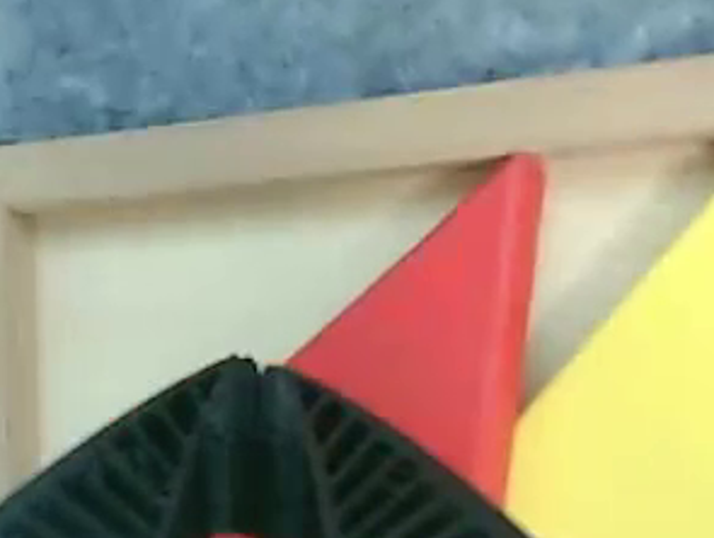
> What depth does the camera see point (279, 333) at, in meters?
About 0.156 meters
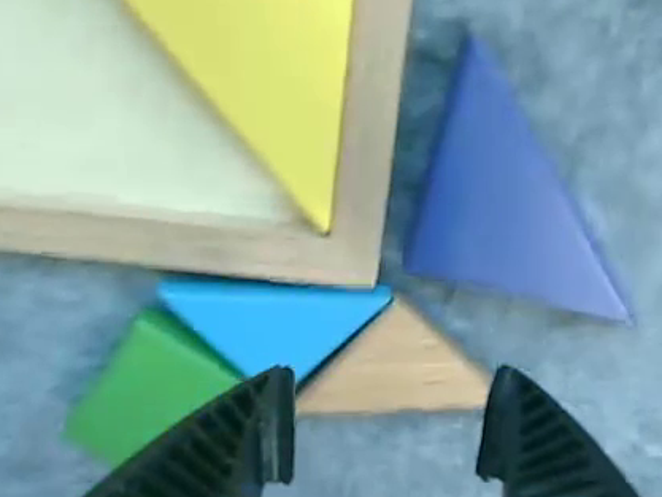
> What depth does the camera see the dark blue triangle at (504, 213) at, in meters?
About 0.138 meters
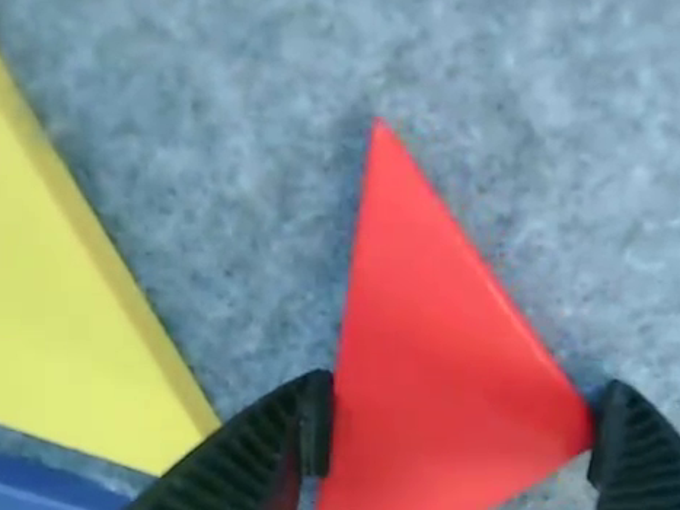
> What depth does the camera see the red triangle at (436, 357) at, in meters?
About 0.107 meters
